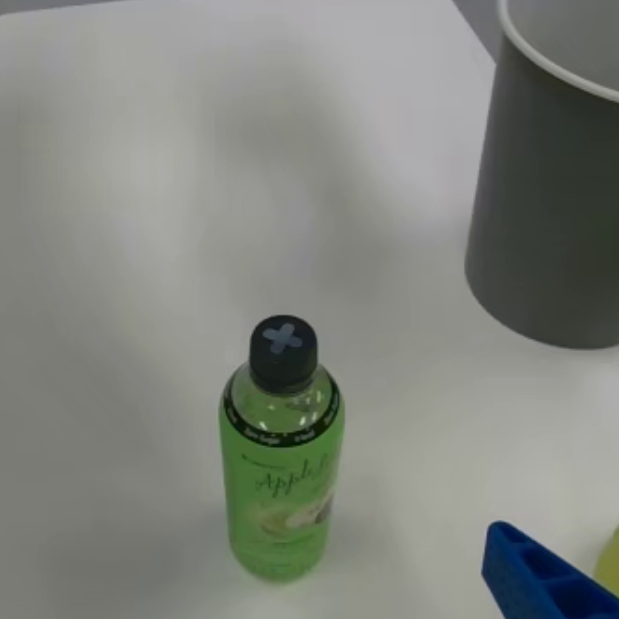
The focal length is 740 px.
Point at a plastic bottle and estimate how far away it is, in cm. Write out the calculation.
Pixel: (280, 427)
Endpoints: (222, 447), (340, 447)
Size in the image = 340 − 222 = 118 px
Real size ≈ 5.8 cm
Depth = focal length × real size ÷ size in the image = 740 × 5.8 ÷ 118 = 36.4 cm
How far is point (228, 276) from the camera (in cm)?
63.9
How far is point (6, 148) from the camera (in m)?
0.759
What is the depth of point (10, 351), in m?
0.585
